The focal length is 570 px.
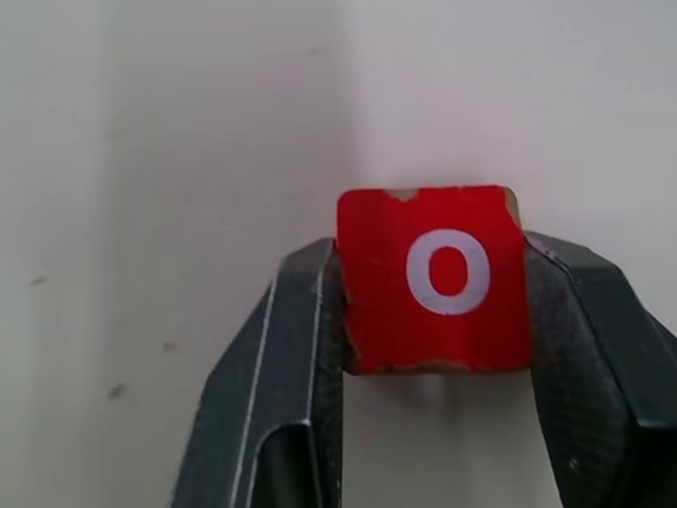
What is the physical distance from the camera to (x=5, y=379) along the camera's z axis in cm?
10.8

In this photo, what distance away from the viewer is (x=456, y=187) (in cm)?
10.3

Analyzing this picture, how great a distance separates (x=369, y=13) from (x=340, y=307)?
7.2 centimetres

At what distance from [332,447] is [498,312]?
0.04 metres

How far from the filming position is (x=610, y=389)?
63mm

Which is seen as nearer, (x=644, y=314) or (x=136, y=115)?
(x=644, y=314)

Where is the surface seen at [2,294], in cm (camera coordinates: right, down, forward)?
(-6.7, 0.8, 11.3)

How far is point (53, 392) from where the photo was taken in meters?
0.11

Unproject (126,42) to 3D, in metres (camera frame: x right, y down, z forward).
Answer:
(-0.049, -0.049, 0.128)

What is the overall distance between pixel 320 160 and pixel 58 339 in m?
0.06

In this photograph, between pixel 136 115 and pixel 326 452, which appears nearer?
pixel 326 452

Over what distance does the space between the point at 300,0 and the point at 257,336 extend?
3.51 inches

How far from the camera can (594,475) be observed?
6.7cm

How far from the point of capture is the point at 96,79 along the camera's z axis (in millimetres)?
126

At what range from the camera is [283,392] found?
65 millimetres

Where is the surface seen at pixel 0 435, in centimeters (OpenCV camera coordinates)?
(-6.2, 3.3, 10.5)

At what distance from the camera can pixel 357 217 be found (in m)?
0.10

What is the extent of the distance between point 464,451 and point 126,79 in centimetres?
10.4

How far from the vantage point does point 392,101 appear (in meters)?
0.12

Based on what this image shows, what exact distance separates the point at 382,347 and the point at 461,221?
0.088ft
